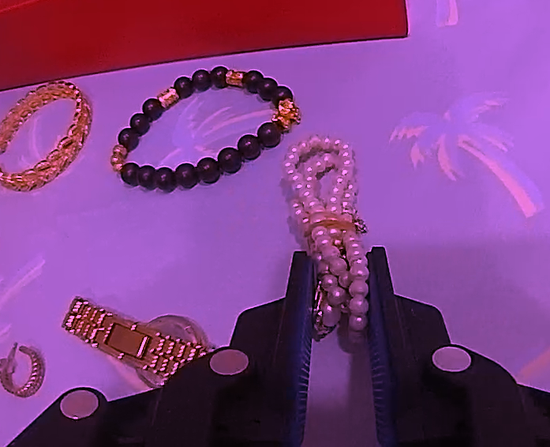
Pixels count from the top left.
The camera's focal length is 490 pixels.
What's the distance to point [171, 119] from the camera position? 189 mm
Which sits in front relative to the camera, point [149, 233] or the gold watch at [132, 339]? The gold watch at [132, 339]
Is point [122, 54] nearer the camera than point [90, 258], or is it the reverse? Point [90, 258]
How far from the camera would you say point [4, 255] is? 176 mm
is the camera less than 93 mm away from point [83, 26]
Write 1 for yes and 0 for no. 0
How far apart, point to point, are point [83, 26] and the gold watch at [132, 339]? 141 mm
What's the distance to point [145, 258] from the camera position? 157 mm
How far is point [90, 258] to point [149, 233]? 24 mm
